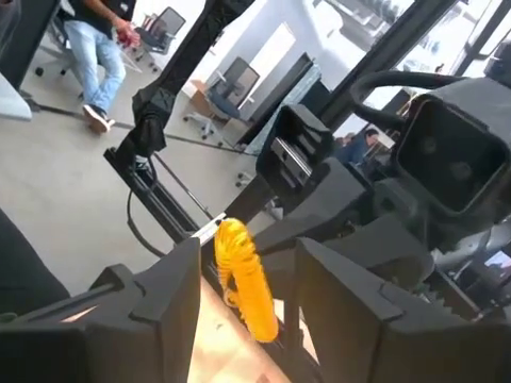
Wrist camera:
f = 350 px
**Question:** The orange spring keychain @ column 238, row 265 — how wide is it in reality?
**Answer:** about 0.02 meters

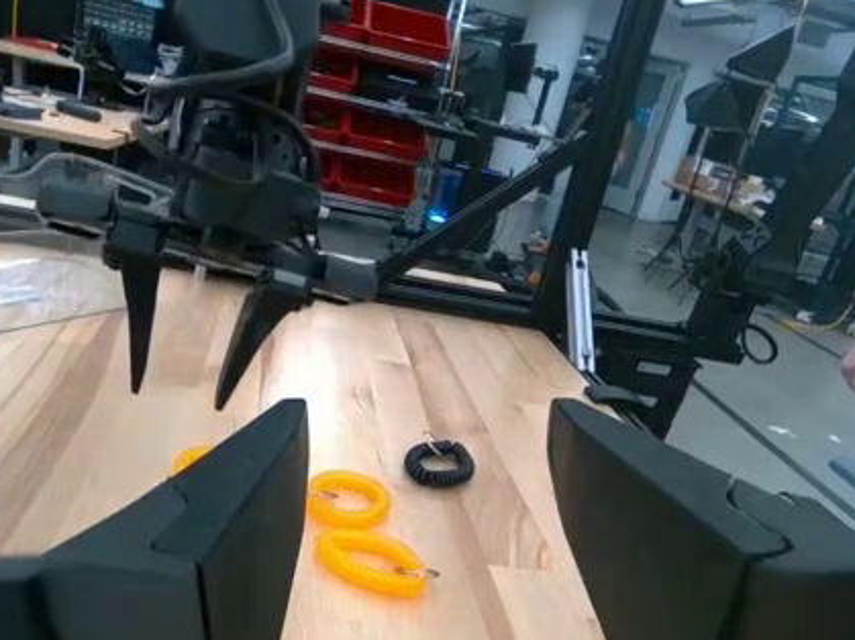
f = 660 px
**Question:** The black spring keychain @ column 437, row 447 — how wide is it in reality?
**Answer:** about 0.05 meters

